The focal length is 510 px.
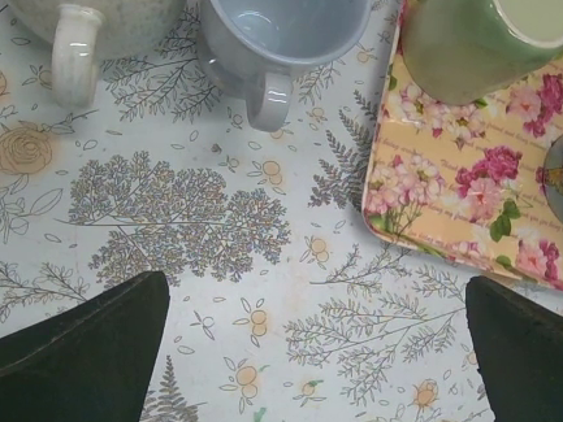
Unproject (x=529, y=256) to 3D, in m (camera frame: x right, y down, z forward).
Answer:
(0.196, 0.036, 0.388)

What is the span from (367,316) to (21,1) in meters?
0.266

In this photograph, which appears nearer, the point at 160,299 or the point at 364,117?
the point at 160,299

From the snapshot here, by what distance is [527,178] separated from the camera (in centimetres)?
39.2

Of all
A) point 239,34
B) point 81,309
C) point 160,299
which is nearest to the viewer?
point 81,309

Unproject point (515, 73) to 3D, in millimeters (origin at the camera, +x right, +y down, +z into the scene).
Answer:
(150, -88, 316)

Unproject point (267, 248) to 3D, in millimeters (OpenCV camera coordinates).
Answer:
(-9, 24, 328)

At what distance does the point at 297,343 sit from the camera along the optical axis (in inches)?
12.92

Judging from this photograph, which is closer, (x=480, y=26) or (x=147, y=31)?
(x=147, y=31)

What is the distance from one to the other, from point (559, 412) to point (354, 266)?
25.8cm

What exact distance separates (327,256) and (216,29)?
16.1 cm

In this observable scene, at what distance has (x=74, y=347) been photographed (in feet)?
0.321

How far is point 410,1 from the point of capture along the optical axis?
0.375 meters

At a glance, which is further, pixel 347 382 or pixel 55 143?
pixel 347 382

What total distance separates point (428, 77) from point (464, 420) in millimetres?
251

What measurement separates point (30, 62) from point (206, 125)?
0.102m

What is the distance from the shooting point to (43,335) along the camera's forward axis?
0.098 metres

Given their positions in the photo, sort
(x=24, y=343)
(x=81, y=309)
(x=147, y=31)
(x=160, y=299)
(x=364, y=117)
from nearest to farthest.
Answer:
1. (x=24, y=343)
2. (x=81, y=309)
3. (x=160, y=299)
4. (x=147, y=31)
5. (x=364, y=117)

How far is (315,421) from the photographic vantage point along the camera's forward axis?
327mm

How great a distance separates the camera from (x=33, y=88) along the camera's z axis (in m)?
0.297

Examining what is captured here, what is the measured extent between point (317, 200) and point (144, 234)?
0.369 ft

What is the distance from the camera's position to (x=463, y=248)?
1.213 ft

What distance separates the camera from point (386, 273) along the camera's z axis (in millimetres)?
353
